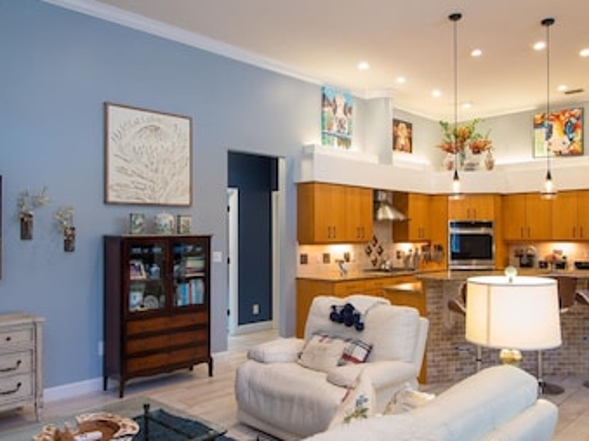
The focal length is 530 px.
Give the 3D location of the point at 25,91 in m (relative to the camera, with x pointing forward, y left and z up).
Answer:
(4.43, 2.23, 1.07)

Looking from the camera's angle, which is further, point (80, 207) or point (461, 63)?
point (461, 63)

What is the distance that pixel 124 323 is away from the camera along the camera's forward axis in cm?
465

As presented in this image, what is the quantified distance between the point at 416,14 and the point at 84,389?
4.61 meters

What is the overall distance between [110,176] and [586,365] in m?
4.98

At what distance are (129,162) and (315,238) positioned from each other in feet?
8.41

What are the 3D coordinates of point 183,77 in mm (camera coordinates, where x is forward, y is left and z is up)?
(5530, 1145, 1465)

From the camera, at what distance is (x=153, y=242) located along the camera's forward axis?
489cm

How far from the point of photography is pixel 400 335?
357 centimetres

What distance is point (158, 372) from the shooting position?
190 inches

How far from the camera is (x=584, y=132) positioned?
26.5 feet

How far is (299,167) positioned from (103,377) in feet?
11.1

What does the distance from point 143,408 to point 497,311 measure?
6.83ft

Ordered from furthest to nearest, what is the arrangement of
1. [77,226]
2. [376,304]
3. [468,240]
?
[468,240] → [77,226] → [376,304]

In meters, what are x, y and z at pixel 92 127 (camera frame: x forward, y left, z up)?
(4.83, 1.82, 0.83)

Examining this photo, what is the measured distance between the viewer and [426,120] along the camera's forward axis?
9.04 metres

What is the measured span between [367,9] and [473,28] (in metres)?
1.21

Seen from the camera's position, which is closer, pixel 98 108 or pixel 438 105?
pixel 98 108

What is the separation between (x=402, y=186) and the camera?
784 cm

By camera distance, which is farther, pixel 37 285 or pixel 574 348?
pixel 574 348

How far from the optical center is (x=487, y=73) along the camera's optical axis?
6.94 m

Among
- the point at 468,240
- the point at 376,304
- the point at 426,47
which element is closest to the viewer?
the point at 376,304

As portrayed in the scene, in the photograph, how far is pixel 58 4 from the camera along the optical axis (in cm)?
465
